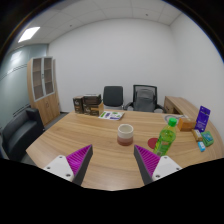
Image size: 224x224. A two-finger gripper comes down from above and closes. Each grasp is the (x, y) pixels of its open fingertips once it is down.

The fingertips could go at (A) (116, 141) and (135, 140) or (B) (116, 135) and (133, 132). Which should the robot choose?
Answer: B

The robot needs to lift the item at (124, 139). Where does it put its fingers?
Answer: [[116, 133], [134, 134]]

